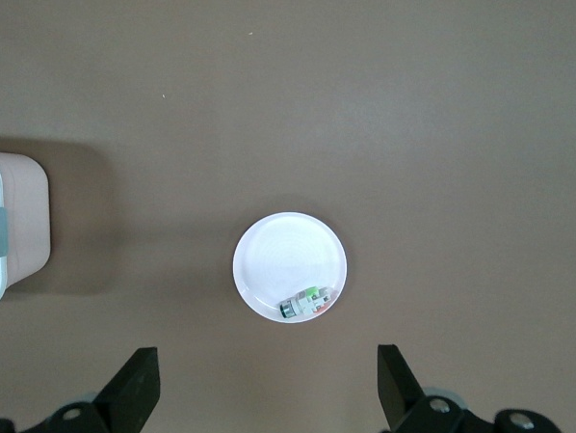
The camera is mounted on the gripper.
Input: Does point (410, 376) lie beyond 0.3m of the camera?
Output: no
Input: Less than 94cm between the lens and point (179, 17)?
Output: yes
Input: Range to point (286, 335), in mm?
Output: 637mm
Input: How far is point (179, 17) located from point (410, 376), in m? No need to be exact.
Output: 0.61m
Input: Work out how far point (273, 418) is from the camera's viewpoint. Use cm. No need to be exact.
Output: 66cm
